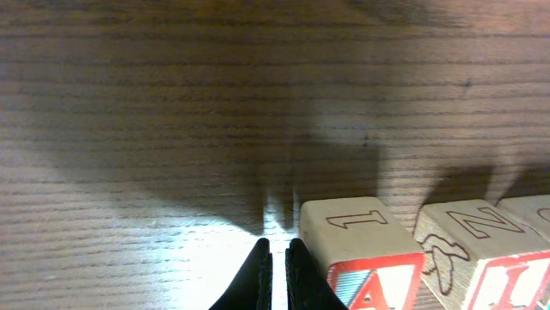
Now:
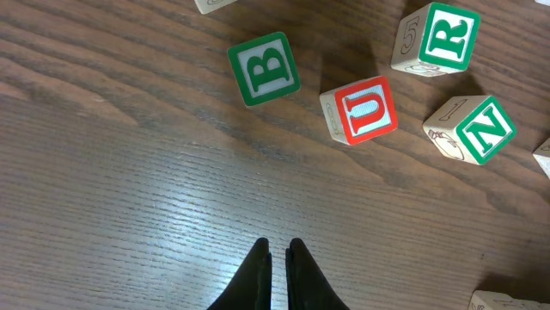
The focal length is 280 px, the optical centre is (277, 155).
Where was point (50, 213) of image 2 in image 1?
out of view
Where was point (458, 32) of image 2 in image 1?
out of view
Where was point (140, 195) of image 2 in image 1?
out of view
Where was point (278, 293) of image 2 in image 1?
out of view
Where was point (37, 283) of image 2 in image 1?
out of view
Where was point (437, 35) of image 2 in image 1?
out of view
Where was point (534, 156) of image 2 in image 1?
out of view
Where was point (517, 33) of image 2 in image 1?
out of view
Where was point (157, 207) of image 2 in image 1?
out of view
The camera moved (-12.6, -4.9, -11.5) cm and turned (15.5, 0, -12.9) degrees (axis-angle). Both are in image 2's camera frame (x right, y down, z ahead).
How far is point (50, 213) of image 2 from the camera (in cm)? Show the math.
Same point in image 1: out of view, so can't triangulate
Estimated depth ≈ 16.8 cm
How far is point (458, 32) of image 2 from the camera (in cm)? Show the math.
Same point in image 1: out of view, so can't triangulate
Estimated depth ≈ 14.6 cm
